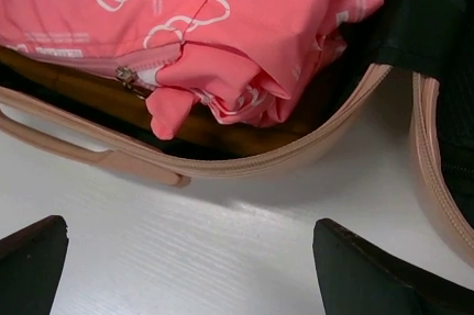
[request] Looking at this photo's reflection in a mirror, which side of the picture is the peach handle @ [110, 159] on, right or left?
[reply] right
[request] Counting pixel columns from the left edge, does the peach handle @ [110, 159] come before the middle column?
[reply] yes
